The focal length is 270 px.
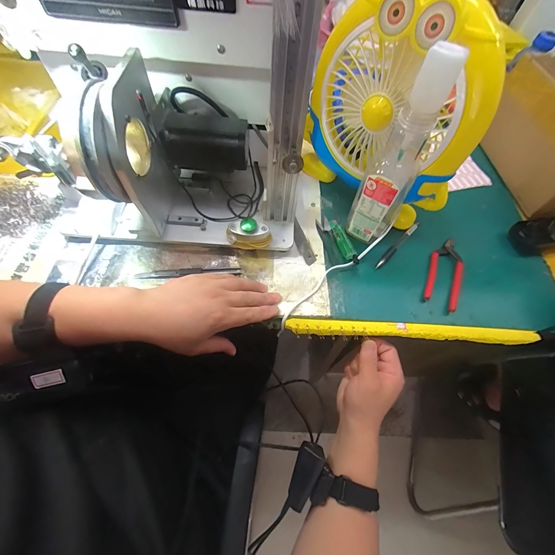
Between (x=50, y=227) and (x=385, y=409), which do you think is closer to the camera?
(x=385, y=409)

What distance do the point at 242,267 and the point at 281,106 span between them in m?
0.216

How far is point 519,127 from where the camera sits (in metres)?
0.511

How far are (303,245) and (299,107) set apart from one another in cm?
19.5

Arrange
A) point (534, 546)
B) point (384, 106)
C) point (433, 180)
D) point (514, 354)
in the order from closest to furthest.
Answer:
point (384, 106)
point (433, 180)
point (534, 546)
point (514, 354)

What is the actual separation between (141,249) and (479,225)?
56.1 cm

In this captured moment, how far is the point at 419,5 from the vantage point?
279mm

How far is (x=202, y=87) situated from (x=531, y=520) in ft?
3.056

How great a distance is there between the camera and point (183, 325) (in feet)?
1.003

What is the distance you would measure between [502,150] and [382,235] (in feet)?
1.178

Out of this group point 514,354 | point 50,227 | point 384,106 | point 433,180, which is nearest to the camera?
point 384,106

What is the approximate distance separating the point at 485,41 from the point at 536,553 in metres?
0.796

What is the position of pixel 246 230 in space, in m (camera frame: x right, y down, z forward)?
(-0.044, -0.066, 0.390)

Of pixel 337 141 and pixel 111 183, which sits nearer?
pixel 111 183

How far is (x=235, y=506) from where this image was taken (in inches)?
14.62

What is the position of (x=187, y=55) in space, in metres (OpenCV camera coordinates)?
(-0.102, -0.252, 0.311)

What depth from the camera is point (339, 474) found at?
334mm

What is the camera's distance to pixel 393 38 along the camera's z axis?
309 mm

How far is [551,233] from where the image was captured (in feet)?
1.493

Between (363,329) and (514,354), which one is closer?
(363,329)

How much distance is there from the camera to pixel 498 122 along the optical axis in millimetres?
549

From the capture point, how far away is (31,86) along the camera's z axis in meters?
0.518

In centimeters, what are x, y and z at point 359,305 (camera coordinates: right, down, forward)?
(11.4, 3.9, 38.0)
